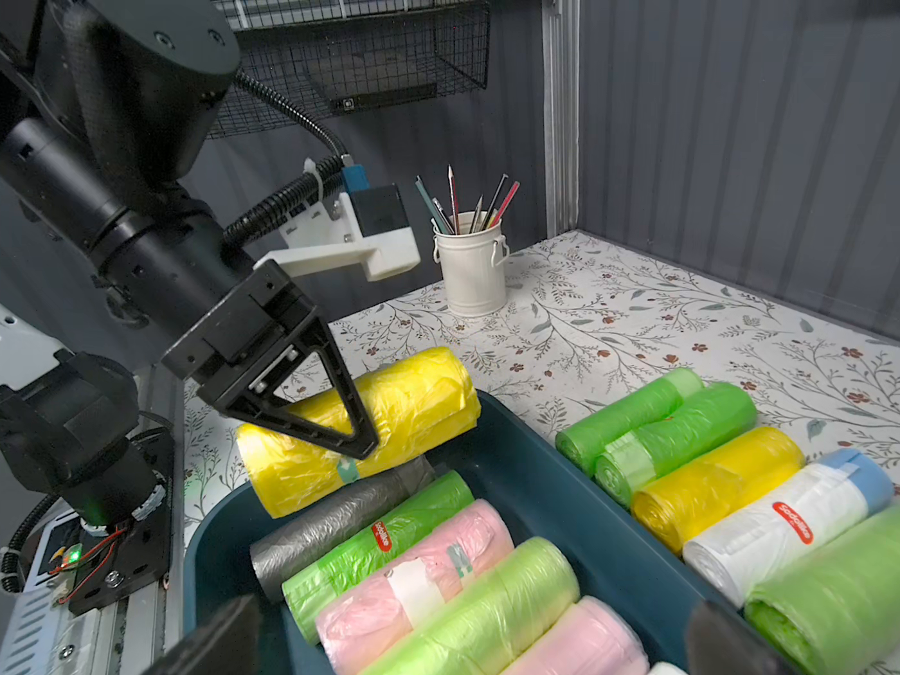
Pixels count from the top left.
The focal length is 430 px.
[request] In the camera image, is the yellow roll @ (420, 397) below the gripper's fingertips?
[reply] No
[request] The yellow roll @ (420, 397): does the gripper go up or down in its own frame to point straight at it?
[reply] Down
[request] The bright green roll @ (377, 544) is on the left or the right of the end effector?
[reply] Left
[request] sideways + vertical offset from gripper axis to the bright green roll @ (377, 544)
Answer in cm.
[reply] 7.2 cm to the left, then 14.6 cm down
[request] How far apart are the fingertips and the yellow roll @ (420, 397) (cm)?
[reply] 16.9 cm
